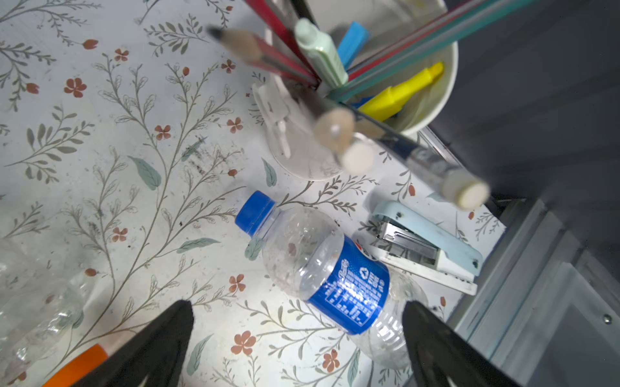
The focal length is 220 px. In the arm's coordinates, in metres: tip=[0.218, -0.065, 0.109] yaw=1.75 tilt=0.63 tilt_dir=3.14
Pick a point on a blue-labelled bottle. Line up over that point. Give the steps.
Blue-labelled bottle: pixel (317, 265)
Going straight down, the gripper lands at: (281, 267)
Error right in the image ≈ 0.020 m
Error up in the image ≈ 0.011 m
Image right, in the arm's axes = (cos(yaw), sin(yaw)) = (cos(1.75), sin(1.75)) = (-0.178, 0.984)
Image up, in the arm's axes = (-sin(yaw), cos(yaw)) = (-0.984, -0.178)
Move = error right × image right + error up × image up = 0.020 × (-0.178, 0.984) + 0.011 × (-0.984, -0.178) = (-0.014, 0.018) m
Goal = tip + move = (0.218, -0.065) + (-0.014, 0.018) = (0.204, -0.047) m
Length of the move = √((-0.014)² + 0.018²) = 0.023 m
Lined up before moving (within 0.02 m)? 0.023 ≥ 0.02, so no
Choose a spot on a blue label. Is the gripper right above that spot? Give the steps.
Blue label: pixel (352, 296)
Going straight down, the gripper lands at: (281, 267)
Error right in the image ≈ 0.042 m
Error up in the image ≈ -0.008 m
Image right, in the arm's axes = (cos(yaw), sin(yaw)) = (cos(1.75), sin(1.75)) = (-0.178, 0.984)
Image up, in the arm's axes = (-sin(yaw), cos(yaw)) = (-0.984, -0.178)
Move = error right × image right + error up × image up = 0.042 × (-0.178, 0.984) + (-0.008) × (-0.984, -0.178) = (0.000, 0.043) m
Goal = tip + move = (0.218, -0.065) + (0.000, 0.043) = (0.218, -0.022) m
Length of the move = √(0.000² + 0.043²) = 0.043 m
Lined up (within 0.02 m)? 0.043 ≥ 0.02, so no
